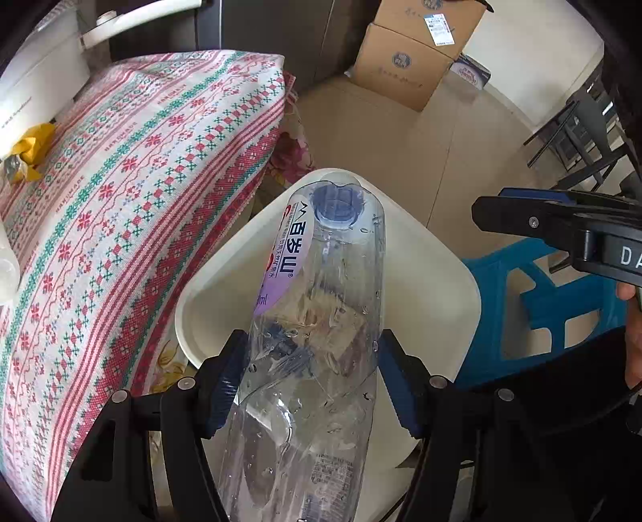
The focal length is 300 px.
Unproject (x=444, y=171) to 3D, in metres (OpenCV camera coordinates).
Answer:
(0.434, -0.333, 0.698)

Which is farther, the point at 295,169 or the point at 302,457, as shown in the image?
the point at 295,169

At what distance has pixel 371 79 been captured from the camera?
758mm

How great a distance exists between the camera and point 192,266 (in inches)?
6.77

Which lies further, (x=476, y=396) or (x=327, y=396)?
(x=327, y=396)

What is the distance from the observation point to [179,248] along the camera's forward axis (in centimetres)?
15.1

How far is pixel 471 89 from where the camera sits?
4.294 feet

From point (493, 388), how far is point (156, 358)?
1.206ft

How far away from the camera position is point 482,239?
62.5cm

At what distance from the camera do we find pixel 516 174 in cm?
87.5

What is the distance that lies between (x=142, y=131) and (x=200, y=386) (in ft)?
0.713

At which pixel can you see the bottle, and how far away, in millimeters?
(316, 321), 92 millimeters

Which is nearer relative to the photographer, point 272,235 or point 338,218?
point 338,218

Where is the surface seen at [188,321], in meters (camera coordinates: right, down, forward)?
(-0.094, 0.038, 0.166)

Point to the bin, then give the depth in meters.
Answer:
[449, 281], 0.239 meters

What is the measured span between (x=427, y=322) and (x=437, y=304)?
0.030 m

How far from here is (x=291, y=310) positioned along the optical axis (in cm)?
9.6

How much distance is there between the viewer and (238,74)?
0.179 metres

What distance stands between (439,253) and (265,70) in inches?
10.07
